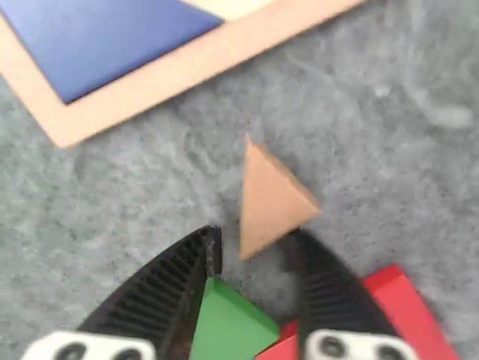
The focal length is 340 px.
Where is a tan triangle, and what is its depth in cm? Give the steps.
Pixel: (272, 196)
Opposite edges: (242, 196), (317, 201)
Apparent size = sqrt((317 - 242)**2 + (201 - 196)**2) = 75 px
Actual size ~ 2.7 cm
Distance = focal length * actual size / apparent size = 340 * 2.7 / 75 = 12.2 cm
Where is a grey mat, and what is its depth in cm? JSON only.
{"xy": [389, 112], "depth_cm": 11.2}
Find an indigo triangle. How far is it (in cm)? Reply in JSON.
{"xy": [104, 34], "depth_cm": 9.0}
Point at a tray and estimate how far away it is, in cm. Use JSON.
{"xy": [187, 75], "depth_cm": 9.6}
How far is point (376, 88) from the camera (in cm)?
10.9
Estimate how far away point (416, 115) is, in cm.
11.4
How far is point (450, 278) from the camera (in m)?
0.143
